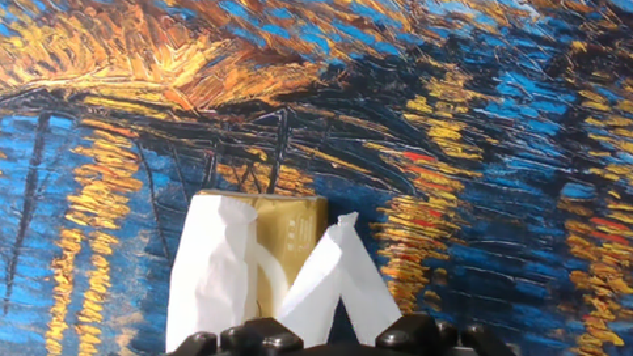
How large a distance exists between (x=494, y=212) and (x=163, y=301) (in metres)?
0.260

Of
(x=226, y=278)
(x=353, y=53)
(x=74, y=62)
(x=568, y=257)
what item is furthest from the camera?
(x=74, y=62)

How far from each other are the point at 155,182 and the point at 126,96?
7.3 centimetres

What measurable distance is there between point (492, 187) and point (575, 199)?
6.0cm

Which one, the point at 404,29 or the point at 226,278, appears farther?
the point at 404,29

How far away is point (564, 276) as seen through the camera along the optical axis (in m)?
0.418

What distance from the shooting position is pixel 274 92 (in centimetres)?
45.9

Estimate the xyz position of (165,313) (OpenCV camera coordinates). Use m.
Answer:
(-0.115, 0.103, 0.465)

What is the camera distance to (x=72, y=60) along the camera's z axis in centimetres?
48.6

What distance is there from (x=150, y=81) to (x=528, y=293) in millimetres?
330

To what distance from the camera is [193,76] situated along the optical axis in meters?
0.469

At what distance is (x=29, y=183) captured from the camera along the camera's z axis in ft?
1.601

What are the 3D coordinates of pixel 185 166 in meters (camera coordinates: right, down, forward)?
(-0.102, -0.009, 0.467)

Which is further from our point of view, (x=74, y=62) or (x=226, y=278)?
(x=74, y=62)

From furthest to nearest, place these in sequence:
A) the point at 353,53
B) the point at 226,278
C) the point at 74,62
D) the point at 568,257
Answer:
the point at 74,62 → the point at 353,53 → the point at 568,257 → the point at 226,278

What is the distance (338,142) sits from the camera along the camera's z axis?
0.449 m

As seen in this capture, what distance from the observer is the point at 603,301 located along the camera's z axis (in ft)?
1.357

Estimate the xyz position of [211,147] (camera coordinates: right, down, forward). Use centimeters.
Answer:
(-8.1, -2.4, 46.4)

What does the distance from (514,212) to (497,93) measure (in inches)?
3.49

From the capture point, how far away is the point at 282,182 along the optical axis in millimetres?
455

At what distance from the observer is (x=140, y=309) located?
46.8 centimetres

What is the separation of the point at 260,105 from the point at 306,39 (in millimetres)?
62

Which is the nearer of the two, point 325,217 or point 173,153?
point 325,217
